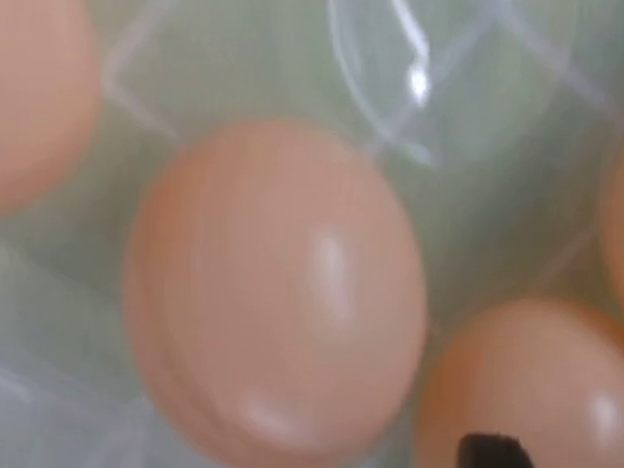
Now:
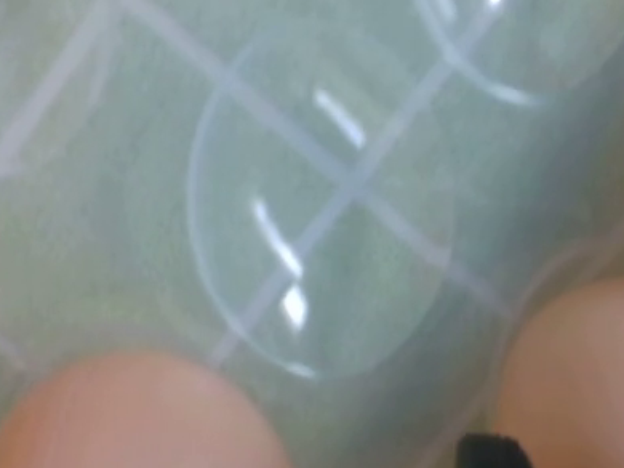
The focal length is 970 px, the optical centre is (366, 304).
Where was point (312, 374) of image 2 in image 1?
[436, 163]
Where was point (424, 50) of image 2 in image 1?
out of view
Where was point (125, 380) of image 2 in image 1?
[270, 136]
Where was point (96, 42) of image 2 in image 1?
out of view
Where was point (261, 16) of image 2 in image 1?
out of view
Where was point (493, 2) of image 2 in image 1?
out of view
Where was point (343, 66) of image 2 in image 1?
out of view
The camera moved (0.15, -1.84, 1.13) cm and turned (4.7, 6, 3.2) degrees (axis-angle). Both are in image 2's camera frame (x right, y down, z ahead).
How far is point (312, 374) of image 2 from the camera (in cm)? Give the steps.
Same point in image 1: (436, 163)
Lens distortion: small
Corrected for the turn = (436, 163) rotated by (-4.7, -6, -3.2) degrees = (328, 243)
Disparity in y = 243 - 374 = -131 px
Pixels from centre = 243 - 304 = -61 px
Depth = (focal length * move down - pixels from centre * move ahead) / disparity = (970 * (-1.84) - (-61) * 1.13) / (-131) = (-1784.8 - (-68.93)) / (-131) = -1715.87 / (-131) = 13.1 cm
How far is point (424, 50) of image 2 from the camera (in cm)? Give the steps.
Same point in image 1: out of view, so can't triangulate
Depth ~ 12.6 cm
